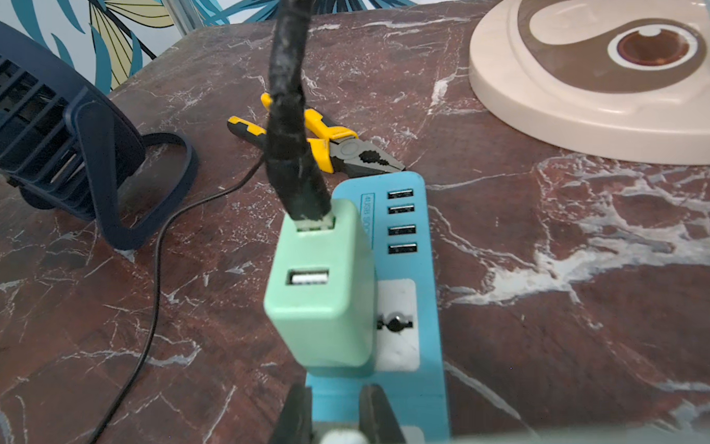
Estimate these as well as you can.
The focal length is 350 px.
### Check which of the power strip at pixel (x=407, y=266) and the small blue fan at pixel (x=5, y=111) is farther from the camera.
The small blue fan

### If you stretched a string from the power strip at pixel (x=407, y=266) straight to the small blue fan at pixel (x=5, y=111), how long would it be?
9.4 in

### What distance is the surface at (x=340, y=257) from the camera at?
4.0 in

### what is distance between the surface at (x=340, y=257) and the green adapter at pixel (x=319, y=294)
0.5 in

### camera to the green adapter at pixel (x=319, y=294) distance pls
3.8 in

